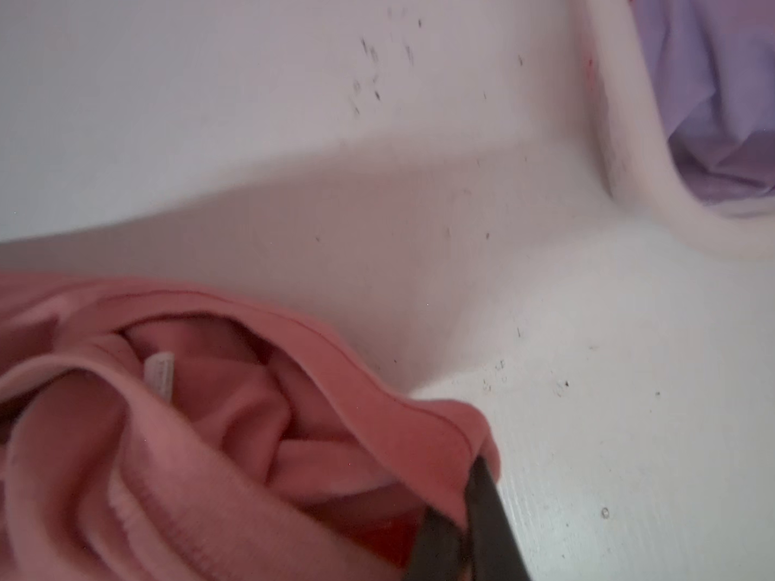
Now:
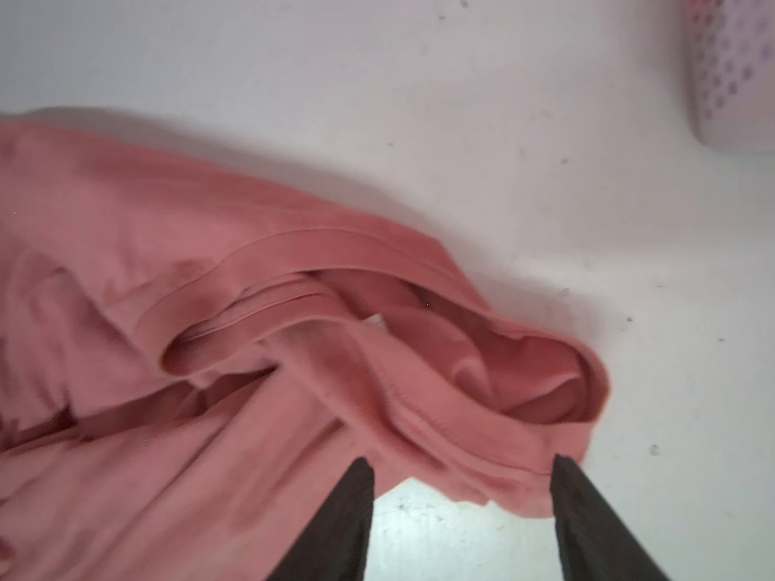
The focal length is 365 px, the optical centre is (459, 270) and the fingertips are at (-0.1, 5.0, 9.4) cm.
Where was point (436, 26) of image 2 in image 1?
[350, 120]
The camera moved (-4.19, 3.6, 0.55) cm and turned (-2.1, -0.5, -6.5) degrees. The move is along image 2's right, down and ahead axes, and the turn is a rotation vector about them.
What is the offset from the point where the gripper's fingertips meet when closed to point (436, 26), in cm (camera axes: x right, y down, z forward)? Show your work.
Match in image 1: (350, 120)
Lens distortion: small, but non-square pixels can throw off triangulation
Depth by eye ≈ 23.0 cm
Right of the camera ≈ -1.5 cm
Down from the camera ≈ -14.4 cm
From the fingertips = (right, down, depth) - fingertips = (-1.5, -14.4, 23.0) - (-0.1, 5.0, 9.4) = (-1.4, -19.4, 13.6) cm
If I closed now, would that point be between the fingertips? no
